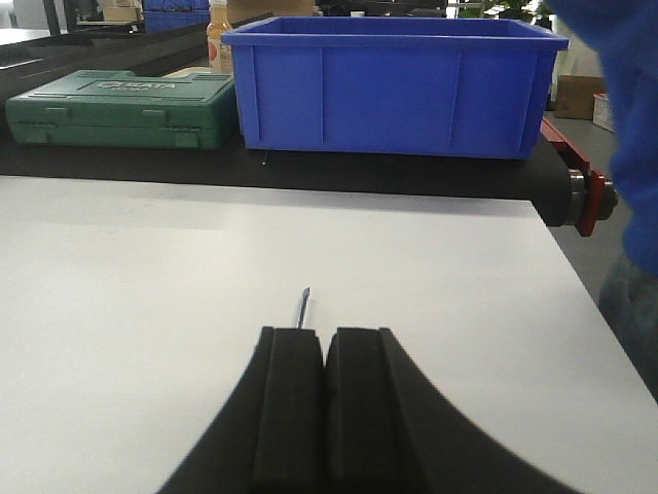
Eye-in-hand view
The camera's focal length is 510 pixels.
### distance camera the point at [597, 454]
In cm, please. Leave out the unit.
34.1

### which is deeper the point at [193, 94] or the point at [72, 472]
point at [193, 94]

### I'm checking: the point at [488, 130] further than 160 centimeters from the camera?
No

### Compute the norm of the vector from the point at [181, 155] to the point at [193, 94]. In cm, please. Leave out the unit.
10.9

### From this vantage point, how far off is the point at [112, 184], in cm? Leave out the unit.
78.6

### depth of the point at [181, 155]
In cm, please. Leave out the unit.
80.7

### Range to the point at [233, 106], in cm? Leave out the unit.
87.5

